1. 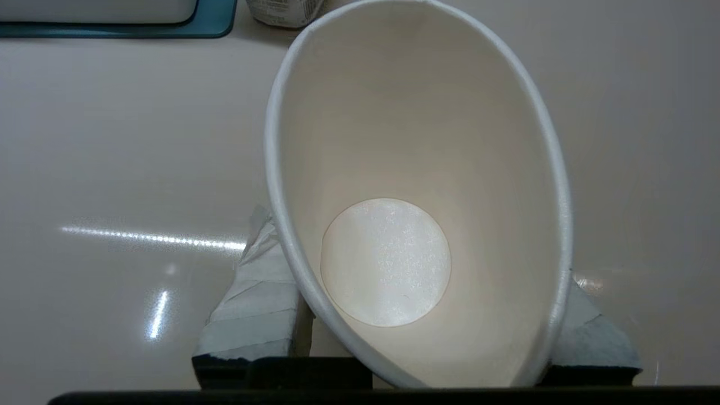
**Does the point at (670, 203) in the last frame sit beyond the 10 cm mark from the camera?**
Yes.

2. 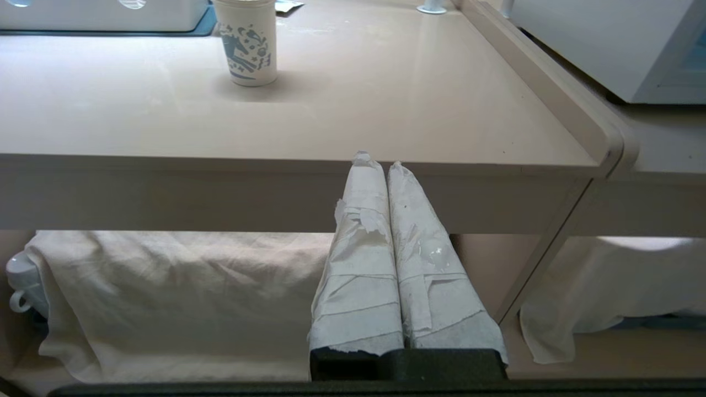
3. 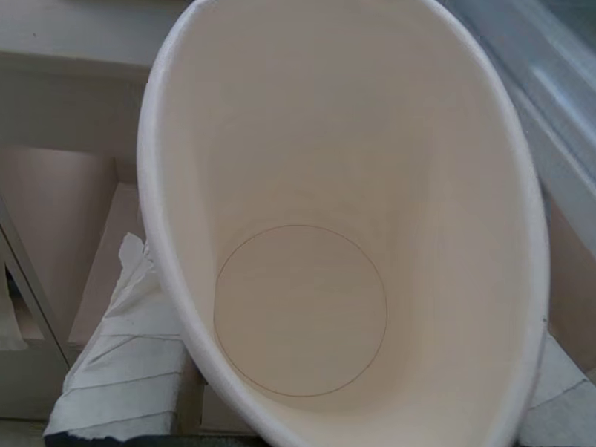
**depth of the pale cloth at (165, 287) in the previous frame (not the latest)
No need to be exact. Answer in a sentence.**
The depth of the pale cloth at (165, 287) in the previous frame (not the latest) is 62 cm.

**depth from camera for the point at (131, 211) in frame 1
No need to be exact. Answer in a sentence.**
Along the camera's viewing axis, the point at (131, 211) in frame 1 is 19 cm out.

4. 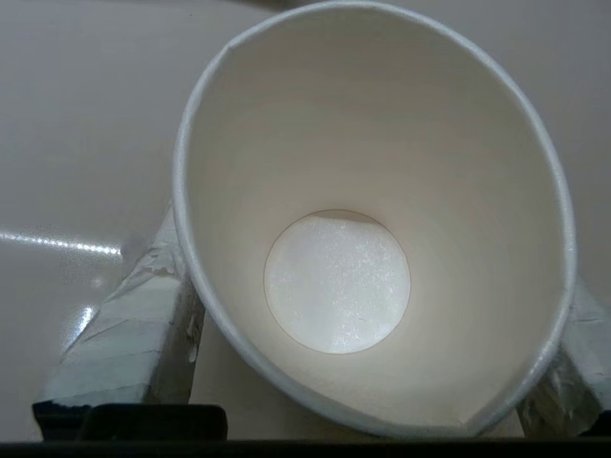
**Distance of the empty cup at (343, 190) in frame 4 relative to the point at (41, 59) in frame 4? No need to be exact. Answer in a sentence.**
The vector from the point at (41, 59) in frame 4 to the empty cup at (343, 190) in frame 4 has a length of 17 cm.

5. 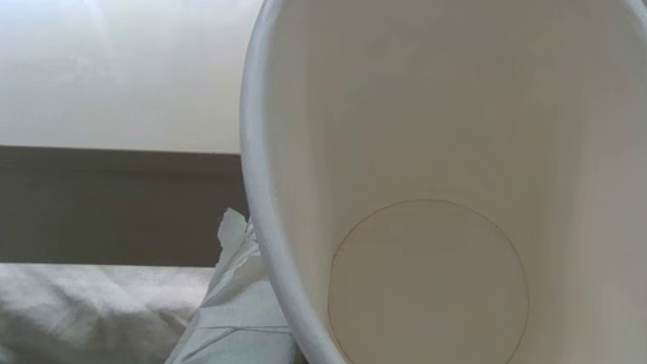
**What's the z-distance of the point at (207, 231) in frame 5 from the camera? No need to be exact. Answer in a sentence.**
The photo places the point at (207, 231) in frame 5 at a depth of 36 cm.

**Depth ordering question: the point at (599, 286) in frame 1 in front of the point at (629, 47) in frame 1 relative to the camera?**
Yes.

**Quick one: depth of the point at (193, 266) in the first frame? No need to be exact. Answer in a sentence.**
Seen from the camera, the point at (193, 266) in the first frame lies at a depth of 18 cm.

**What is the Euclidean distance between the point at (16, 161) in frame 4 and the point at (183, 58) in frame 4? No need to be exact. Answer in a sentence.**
The point at (183, 58) in frame 4 lies at a distance from the point at (16, 161) in frame 4 of about 9 cm.

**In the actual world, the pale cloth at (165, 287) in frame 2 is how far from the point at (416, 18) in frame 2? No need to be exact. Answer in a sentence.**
From the pale cloth at (165, 287) in frame 2 to the point at (416, 18) in frame 2 it is 66 cm.

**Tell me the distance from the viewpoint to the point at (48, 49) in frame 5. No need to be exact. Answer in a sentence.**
The depth of the point at (48, 49) in frame 5 is 41 cm.

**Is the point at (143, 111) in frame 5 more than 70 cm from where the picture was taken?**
No.

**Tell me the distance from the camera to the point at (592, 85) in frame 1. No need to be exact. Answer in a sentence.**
From where the picture was taken, the point at (592, 85) in frame 1 is about 22 cm away.

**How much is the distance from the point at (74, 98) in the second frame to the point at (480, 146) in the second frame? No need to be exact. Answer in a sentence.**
The direct distance between the point at (74, 98) in the second frame and the point at (480, 146) in the second frame works out to 42 cm.

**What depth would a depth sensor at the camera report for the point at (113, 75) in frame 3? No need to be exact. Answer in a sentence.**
The range from the camera to the point at (113, 75) in frame 3 is 36 cm.

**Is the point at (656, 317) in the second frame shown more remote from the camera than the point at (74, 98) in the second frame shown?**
Yes.

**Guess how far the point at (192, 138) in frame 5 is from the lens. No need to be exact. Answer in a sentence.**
The photo places the point at (192, 138) in frame 5 at a depth of 33 cm.

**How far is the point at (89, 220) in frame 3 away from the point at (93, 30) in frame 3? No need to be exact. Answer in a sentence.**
The segment joining the point at (89, 220) in frame 3 and the point at (93, 30) in frame 3 has a length of 46 cm.

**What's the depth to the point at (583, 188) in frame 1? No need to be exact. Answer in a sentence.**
The estimated depth of the point at (583, 188) in frame 1 from the camera is 19 cm.

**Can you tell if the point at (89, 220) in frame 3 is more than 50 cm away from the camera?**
Yes.

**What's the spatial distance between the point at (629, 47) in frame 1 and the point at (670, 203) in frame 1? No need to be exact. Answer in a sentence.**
distance from the point at (629, 47) in frame 1 to the point at (670, 203) in frame 1 is roughly 11 cm

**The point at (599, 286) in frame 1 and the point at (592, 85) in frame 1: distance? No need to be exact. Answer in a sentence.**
The straight-line distance between the point at (599, 286) in frame 1 and the point at (592, 85) in frame 1 is 12 cm.

